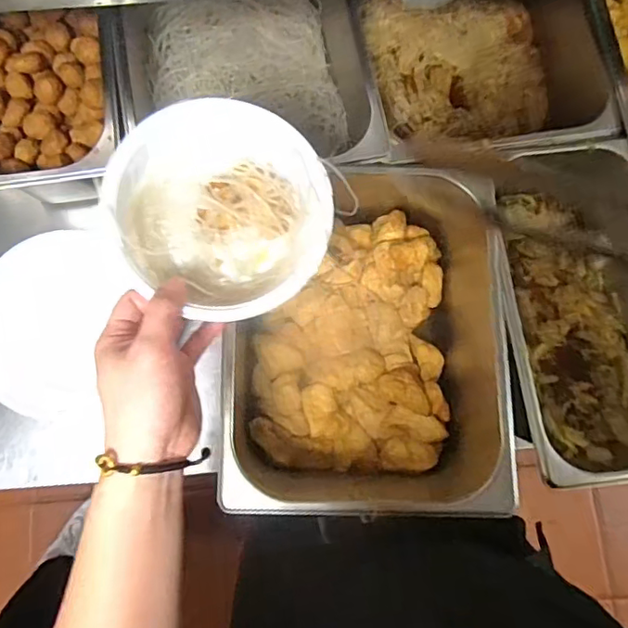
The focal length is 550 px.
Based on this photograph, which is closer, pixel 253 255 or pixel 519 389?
pixel 253 255

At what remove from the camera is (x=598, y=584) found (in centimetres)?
138.1

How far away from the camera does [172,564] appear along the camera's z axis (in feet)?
1.162

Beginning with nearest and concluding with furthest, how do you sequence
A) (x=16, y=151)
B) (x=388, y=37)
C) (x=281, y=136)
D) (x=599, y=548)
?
(x=281, y=136)
(x=16, y=151)
(x=388, y=37)
(x=599, y=548)

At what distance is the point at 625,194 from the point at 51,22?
658 millimetres

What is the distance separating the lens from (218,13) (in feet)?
2.070

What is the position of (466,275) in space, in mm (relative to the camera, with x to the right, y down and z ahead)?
(161, -43, 605)

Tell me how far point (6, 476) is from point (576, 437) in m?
0.594

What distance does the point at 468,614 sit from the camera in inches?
22.21

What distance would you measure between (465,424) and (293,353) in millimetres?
192

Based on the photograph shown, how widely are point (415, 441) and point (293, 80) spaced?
1.426ft

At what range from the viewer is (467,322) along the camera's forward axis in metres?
0.607

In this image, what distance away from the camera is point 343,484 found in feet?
1.986

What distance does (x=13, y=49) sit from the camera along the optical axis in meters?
0.573

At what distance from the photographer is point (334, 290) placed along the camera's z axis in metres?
0.633

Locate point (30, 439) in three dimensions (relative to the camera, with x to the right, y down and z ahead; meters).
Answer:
(-0.324, 0.141, 0.617)

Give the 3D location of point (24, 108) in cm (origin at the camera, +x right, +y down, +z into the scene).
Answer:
(-31.8, -22.6, 55.6)

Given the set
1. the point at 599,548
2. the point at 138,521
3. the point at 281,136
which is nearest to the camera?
the point at 138,521

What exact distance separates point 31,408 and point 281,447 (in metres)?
0.252

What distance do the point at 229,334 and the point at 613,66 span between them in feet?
1.591

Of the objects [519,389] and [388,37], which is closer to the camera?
[519,389]

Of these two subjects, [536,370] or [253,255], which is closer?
[253,255]

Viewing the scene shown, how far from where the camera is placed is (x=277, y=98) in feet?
2.074
